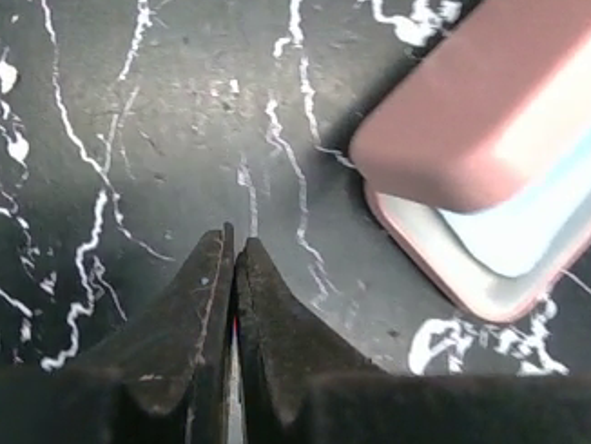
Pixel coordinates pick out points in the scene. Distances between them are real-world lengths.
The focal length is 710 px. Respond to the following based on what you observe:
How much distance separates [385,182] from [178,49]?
0.078 meters

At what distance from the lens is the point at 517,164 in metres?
0.155

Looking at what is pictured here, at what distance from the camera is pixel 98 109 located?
0.696ft

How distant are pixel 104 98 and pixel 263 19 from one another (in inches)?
2.23

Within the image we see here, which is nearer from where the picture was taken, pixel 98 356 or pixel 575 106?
pixel 98 356

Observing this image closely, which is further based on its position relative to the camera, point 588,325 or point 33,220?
point 588,325

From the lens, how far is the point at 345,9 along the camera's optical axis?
0.230 metres

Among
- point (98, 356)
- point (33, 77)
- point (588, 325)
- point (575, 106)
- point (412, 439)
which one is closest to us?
point (412, 439)

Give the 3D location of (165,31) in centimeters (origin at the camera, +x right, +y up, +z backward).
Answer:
(-4.0, 5.9, -21.6)

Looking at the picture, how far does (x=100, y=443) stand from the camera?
3.6cm

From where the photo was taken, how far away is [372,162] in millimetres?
196

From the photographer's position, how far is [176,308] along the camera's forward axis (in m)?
0.101

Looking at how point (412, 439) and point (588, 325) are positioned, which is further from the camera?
point (588, 325)

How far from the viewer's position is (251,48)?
0.223m

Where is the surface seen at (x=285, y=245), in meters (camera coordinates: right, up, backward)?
(-0.004, -0.007, -0.230)

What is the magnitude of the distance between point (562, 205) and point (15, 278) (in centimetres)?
18.0

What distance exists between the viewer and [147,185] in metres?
0.217

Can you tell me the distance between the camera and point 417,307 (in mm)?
243

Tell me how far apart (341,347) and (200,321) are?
0.064 ft

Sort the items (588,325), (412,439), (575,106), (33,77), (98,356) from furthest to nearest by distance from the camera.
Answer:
(588,325) > (33,77) > (575,106) > (98,356) > (412,439)

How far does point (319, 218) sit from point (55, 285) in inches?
3.36

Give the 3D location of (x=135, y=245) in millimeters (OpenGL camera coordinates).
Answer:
(-50, -7, -218)

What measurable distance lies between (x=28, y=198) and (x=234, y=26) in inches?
3.28
